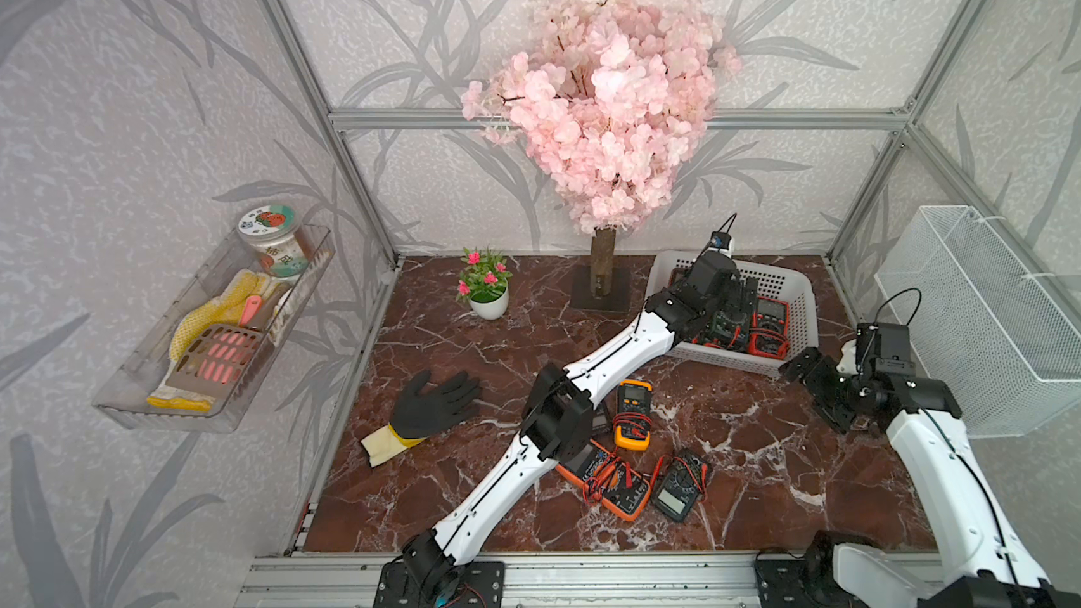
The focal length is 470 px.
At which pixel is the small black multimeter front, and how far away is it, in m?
(678, 481), 0.827 m
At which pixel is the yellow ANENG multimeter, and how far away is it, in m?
(633, 425), 0.888 m
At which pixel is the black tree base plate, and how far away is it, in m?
(617, 304), 1.132 m
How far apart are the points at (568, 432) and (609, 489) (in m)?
0.241
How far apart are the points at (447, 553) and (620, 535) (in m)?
0.300
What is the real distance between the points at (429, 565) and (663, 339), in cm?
46.0
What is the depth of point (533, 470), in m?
0.659
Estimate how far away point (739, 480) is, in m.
0.866
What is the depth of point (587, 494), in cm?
81.1
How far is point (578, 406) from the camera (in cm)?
61.8
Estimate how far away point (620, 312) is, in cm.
111.0
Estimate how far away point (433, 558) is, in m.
0.649
